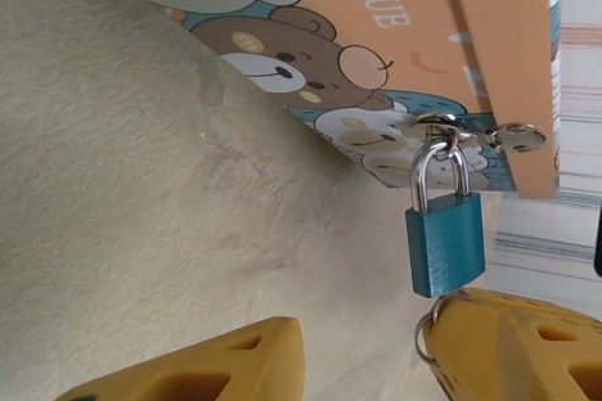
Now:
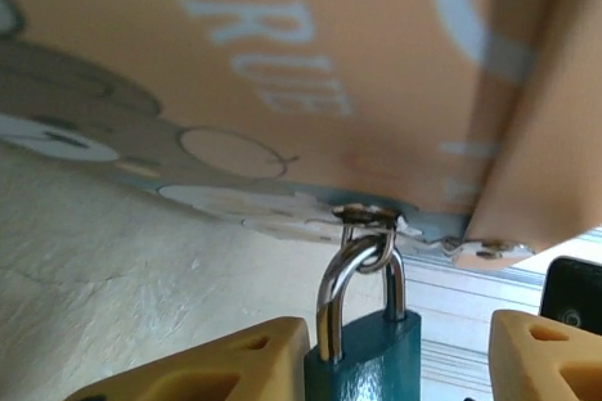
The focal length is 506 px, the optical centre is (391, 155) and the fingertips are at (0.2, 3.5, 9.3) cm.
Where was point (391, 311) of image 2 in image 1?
[460, 190]
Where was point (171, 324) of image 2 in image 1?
[322, 227]
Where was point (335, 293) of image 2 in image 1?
[420, 173]
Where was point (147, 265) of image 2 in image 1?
[307, 180]
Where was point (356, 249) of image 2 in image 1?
[433, 144]
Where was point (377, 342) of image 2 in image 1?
[450, 205]
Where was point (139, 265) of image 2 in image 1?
[303, 178]
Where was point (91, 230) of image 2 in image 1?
[279, 147]
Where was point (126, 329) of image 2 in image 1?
[298, 219]
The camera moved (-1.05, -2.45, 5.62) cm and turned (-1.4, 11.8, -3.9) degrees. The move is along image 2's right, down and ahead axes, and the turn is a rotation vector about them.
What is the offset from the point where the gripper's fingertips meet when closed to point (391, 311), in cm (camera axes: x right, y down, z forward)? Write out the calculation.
Match in image 1: (460, 190)
Lens distortion: small
With the camera's turn undone = (460, 190) rotated by (1.4, -11.8, 3.9) degrees = (353, 178)
Shift in y = 178 - 311 = -133 px
Pixels from centre = 178 - 155 = 23 px
Depth = (focal length · move down - pixels from centre · move ahead) / shift = (506 · (-2.45) - 23 · 5.62) / (-133) = (-1239.7 - 129.26) / (-133) = -1368.96 / (-133) = 10.3 cm
Right of the camera = (x - centre x) · depth / focal length = (391 - 391) · 10.3 / 506 = 0.0 cm
Down from the camera = (y - centre y) · depth / focal length = (311 - 155) · 10.3 / 506 = 3.2 cm
From the fingertips = (right, down, depth) - fingertips = (0.0, 3.2, 10.3) - (0.2, 3.5, 9.3) = (-0.2, -0.3, 1.0) cm
Between the fingers? maybe
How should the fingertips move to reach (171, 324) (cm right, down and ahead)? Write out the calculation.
Match in image 1: (322, 227)
Lens distortion: small
With the camera's turn undone = (322, 227) rotated by (1.4, -11.8, 3.9) degrees = (207, 209)
Shift in y = 209 - 324 = -115 px
Pixels from centre = 209 - 155 = 54 px
Depth = (focal length · move down - pixels from centre · move ahead) / shift = (506 · (-2.45) - 54 · 5.62) / (-115) = (-1239.7 - 303.48) / (-115) = -1543.18 / (-115) = 13.4 cm
Right of the camera = (x - centre x) · depth / focal length = (171 - 391) · 13.4 / 506 = -5.8 cm
Down from the camera = (y - centre y) · depth / focal length = (324 - 155) · 13.4 / 506 = 4.5 cm
From the fingertips = (right, down, depth) - fingertips = (-5.8, 4.5, 13.4) - (0.2, 3.5, 9.3) = (-6.0, 1.0, 4.1) cm
Between the fingers? no
